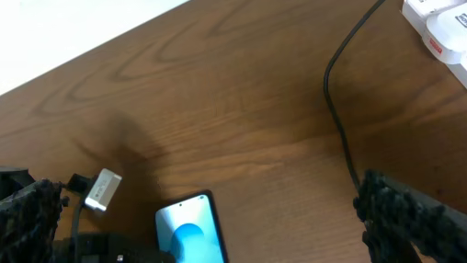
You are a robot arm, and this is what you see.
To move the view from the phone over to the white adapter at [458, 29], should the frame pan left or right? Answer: right
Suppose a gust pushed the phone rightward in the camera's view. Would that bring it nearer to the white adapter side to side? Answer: yes
